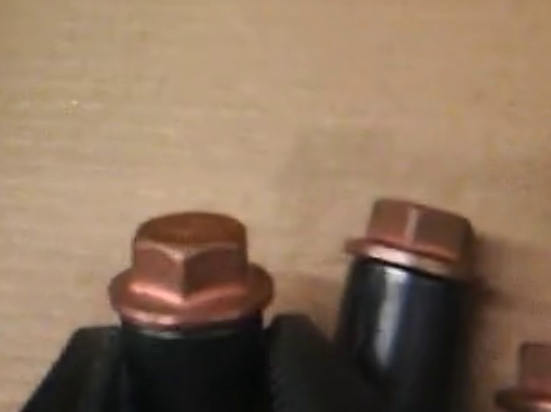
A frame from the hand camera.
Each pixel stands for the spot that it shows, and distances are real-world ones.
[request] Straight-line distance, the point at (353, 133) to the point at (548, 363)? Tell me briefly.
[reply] Around 4.6 centimetres.
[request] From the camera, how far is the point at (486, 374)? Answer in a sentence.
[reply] It's roughly 14.0 centimetres from the lens.
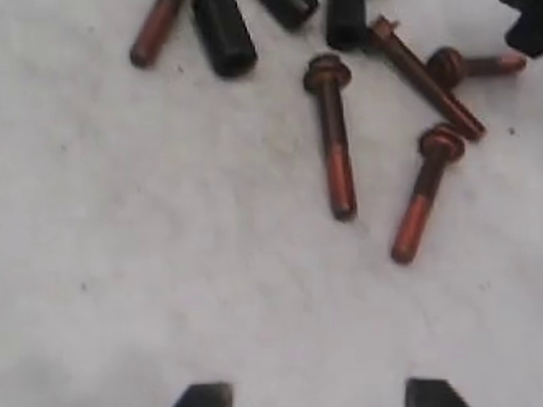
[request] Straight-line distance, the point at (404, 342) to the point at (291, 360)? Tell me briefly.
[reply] Around 4.7 centimetres.
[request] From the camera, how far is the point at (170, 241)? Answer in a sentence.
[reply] It's roughly 26.1 centimetres from the lens.
